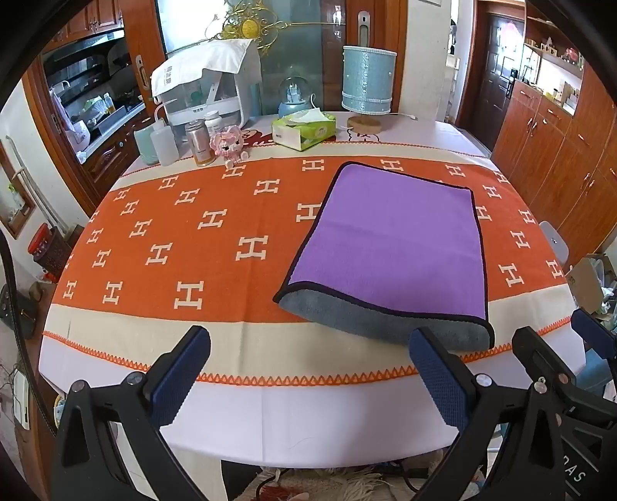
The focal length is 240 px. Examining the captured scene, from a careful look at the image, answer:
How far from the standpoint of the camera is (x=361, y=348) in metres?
0.260

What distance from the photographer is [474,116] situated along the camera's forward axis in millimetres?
2154

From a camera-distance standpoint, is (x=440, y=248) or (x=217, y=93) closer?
(x=440, y=248)

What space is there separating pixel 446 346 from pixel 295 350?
0.185m

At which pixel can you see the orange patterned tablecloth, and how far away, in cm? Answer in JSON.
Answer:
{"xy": [185, 247], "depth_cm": 36.2}

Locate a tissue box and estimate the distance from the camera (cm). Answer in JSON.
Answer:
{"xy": [305, 131], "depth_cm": 47.5}

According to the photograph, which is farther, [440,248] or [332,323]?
[440,248]

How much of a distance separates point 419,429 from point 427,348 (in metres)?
0.203

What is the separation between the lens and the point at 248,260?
340mm

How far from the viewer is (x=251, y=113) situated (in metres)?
0.676

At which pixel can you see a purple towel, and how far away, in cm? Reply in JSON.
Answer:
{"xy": [390, 239], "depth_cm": 34.6}

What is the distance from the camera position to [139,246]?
37.0 cm

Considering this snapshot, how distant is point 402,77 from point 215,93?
597 millimetres

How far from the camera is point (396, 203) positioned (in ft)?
1.285

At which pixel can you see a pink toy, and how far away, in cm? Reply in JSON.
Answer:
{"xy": [230, 145], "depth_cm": 46.0}

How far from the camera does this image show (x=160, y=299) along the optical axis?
30.6 centimetres

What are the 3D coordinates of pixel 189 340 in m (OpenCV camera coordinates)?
(-0.052, 0.035, 0.091)

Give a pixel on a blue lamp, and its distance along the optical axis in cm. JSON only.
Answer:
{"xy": [368, 81], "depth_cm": 44.2}

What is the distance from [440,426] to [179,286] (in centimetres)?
39.9

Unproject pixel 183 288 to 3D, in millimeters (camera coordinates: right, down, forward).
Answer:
(-182, 40, 316)

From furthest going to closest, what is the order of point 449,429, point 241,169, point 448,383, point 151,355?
1. point 241,169
2. point 151,355
3. point 449,429
4. point 448,383

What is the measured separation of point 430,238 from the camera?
0.344 meters

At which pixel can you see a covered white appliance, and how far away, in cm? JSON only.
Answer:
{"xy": [208, 81], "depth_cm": 48.3}
